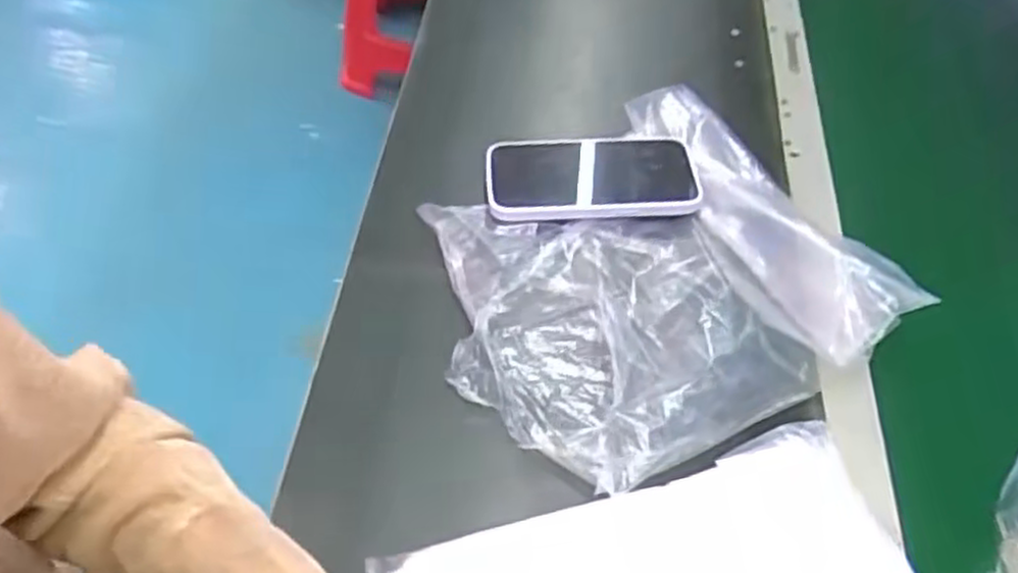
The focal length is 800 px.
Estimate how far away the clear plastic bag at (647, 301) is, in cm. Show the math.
Edge pixels: (510, 437), (878, 253)
Physical span ≈ 26.2 cm
Apparent span = sqrt((878 - 510)^2 + (437 - 253)^2) = 411 px
Depth = focal length * physical span / apparent span = 800 * 26.2 / 411 = 51.0 cm
